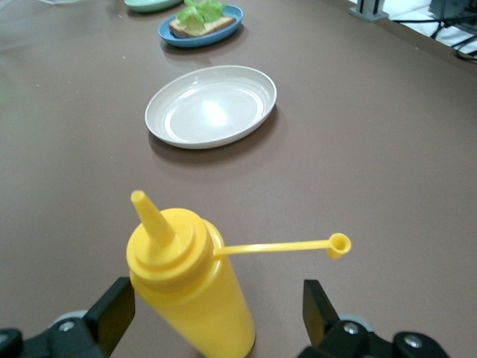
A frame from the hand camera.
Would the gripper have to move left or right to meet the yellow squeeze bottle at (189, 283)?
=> Looks like left.
